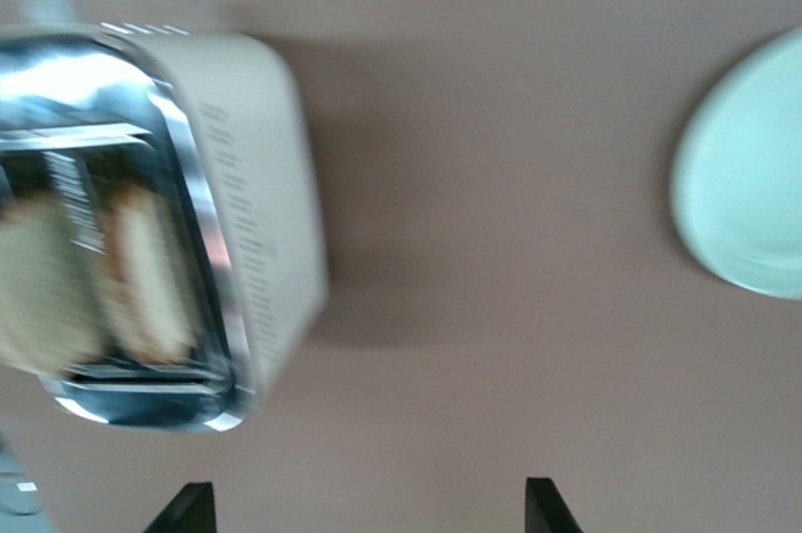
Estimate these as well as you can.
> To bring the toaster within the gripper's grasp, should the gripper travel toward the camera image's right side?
No
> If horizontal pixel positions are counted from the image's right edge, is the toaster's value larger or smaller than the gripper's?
Larger
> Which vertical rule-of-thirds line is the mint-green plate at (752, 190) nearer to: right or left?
Right
